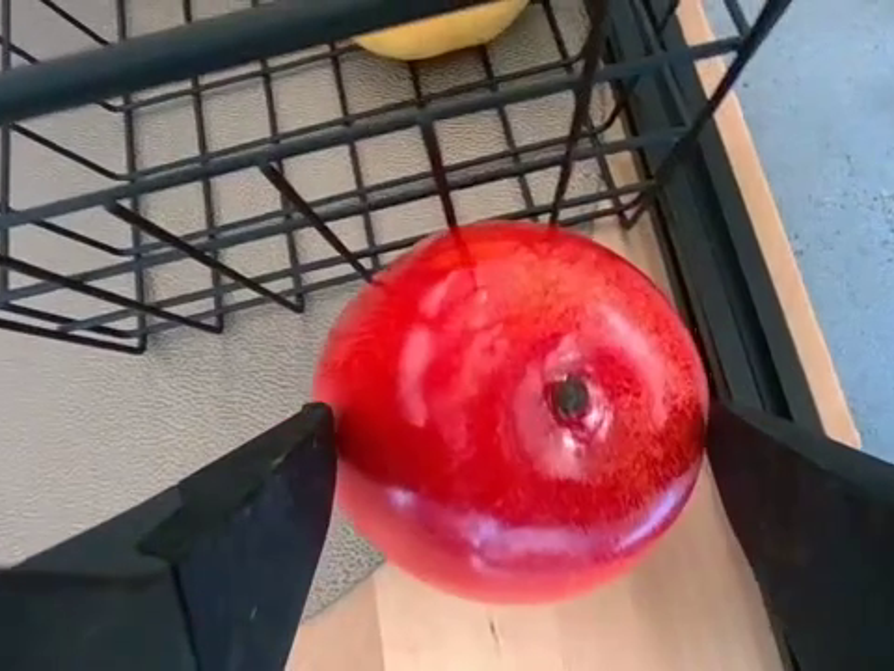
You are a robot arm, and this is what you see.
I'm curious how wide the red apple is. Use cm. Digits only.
6.6

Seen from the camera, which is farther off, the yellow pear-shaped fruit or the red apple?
yellow pear-shaped fruit

